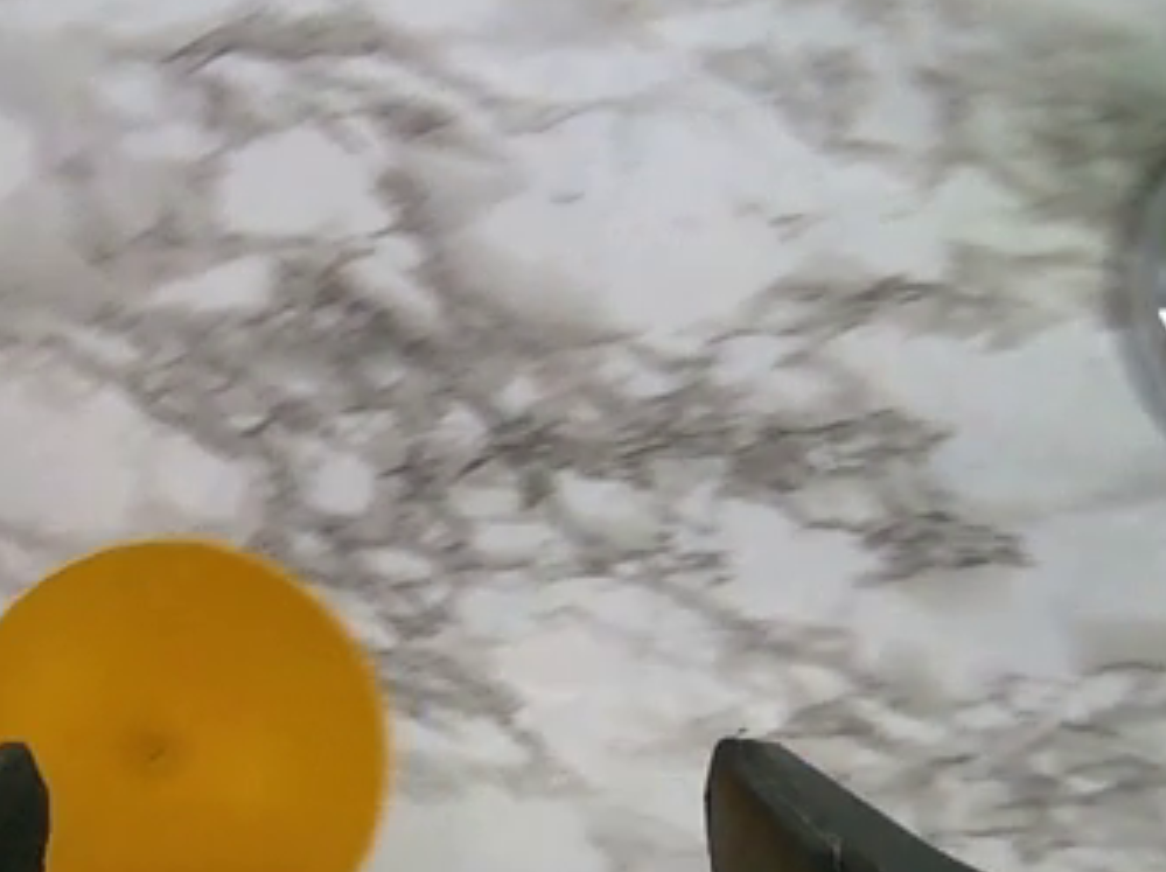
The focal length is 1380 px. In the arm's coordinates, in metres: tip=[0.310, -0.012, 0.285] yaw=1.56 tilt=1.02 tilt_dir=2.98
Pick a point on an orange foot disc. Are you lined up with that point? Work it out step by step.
Orange foot disc: pixel (194, 705)
Spot straight below the gripper: (261, 771)
Gap right in the image: about -0.012 m
Gap up in the image: about 0.013 m
Image right, in the arm's axes = (cos(yaw), sin(yaw)) = (cos(1.56), sin(1.56)) = (0.011, 1.000)
Image up, in the arm's axes = (-sin(yaw), cos(yaw)) = (-1.000, 0.011)
Move = gap right * image right + gap up * image up = -0.012 * (0.011, 1.000) + 0.013 * (-1.000, 0.011) = (-0.013, -0.012) m
New position = tip + move = (0.310, -0.012) + (-0.013, -0.012) = (0.297, -0.024) m
Distance to move = sqrt((-0.013)^2 + (-0.012)^2) = 0.018 m
Lined up (within 0.02 m)? 0.018 < 0.02, so yes
